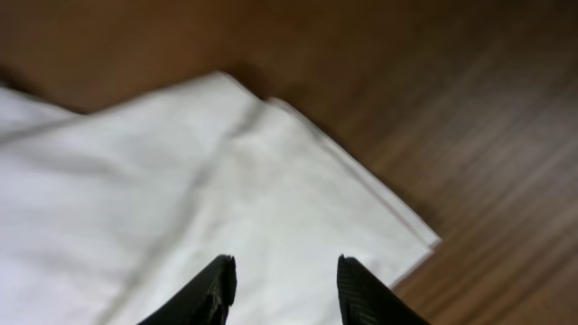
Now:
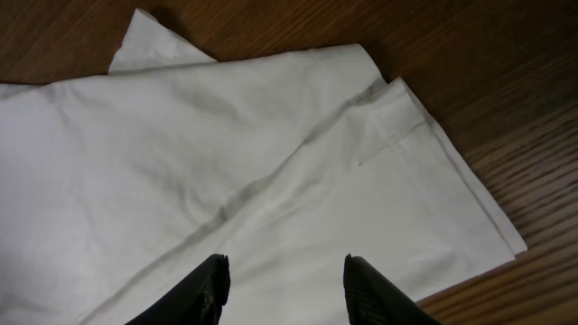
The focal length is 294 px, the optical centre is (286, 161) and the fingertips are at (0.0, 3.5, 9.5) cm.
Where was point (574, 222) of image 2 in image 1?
[471, 202]
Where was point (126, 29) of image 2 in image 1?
out of view
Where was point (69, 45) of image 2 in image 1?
out of view
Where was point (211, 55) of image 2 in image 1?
[71, 109]
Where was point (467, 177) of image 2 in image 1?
[369, 182]
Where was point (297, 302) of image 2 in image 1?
out of view
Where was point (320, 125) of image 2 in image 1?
[206, 162]
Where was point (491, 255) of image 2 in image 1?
[409, 253]
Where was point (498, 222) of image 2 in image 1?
[407, 219]
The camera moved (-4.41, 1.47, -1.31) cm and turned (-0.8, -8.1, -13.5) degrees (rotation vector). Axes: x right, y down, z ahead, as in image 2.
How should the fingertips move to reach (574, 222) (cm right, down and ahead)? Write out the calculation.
Same point in image 1: (471, 202)
Lens distortion: small
With the camera's turn undone = (471, 202) rotated by (0.8, 8.1, 13.5) degrees = (518, 253)
Disparity in x = 518 - 574 = -56 px
Pixels from centre = 518 - 286 = 232 px
Depth = (focal length · move right - pixels from centre · move ahead) / disparity = (294 · (-4.41) - 232 · (-1.31)) / (-56) = (-1296.54 - (-303.92)) / (-56) = -992.62 / (-56) = 17.7 cm
Right of the camera ≈ 17.6 cm
Down from the camera ≈ 3.7 cm
From the fingertips = (right, down, depth) - fingertips = (17.6, 3.7, 17.7) - (0.0, 3.5, 9.5) = (17.6, 0.2, 8.2) cm
Between the fingers? no
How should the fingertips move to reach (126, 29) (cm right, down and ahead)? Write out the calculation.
Same point in image 1: out of view, so can't triangulate
Depth by eye ≈ 22.0 cm
Right of the camera ≈ -12.1 cm
Down from the camera ≈ -10.0 cm
From the fingertips = (right, down, depth) - fingertips = (-12.1, -10.0, 22.0) - (0.0, 3.5, 9.5) = (-12.1, -13.5, 12.5) cm
Between the fingers? no
